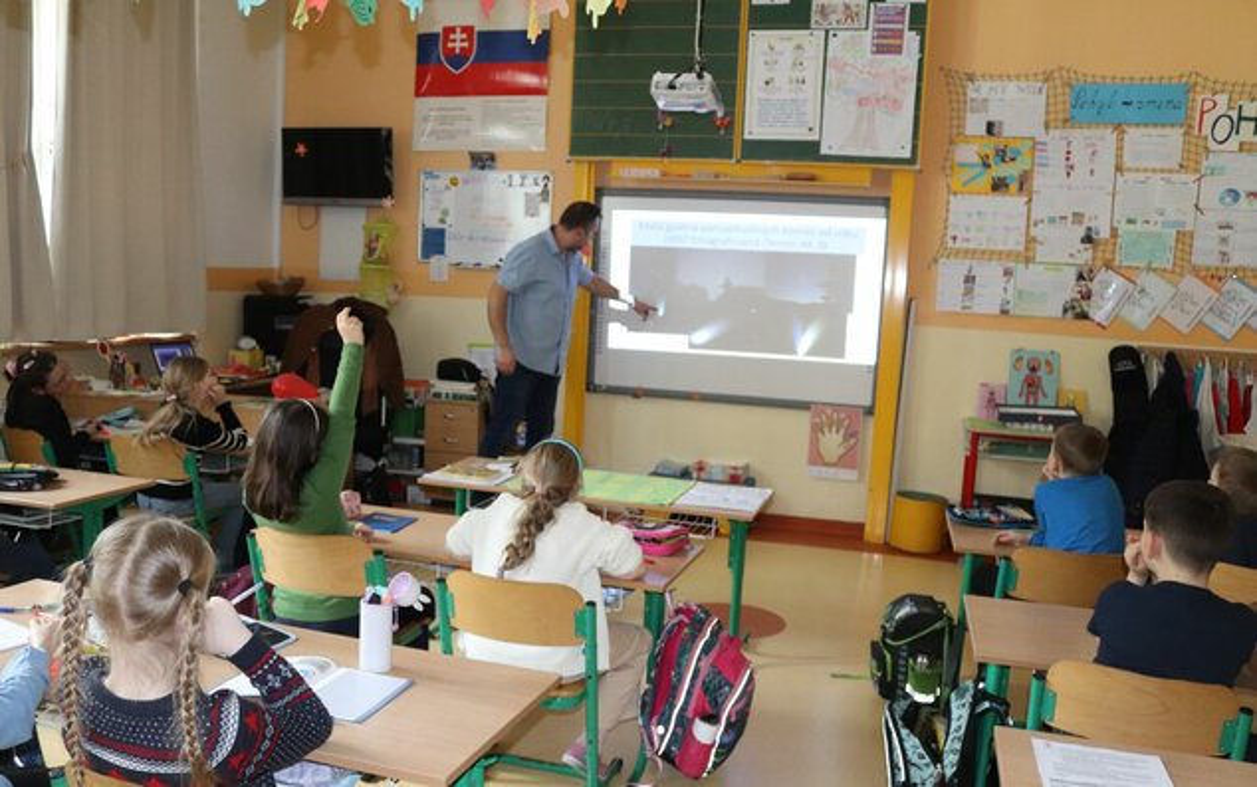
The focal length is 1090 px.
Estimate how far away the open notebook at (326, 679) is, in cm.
206.1
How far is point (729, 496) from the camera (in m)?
3.939
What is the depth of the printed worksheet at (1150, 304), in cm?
583.2
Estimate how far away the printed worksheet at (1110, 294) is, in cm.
587.5
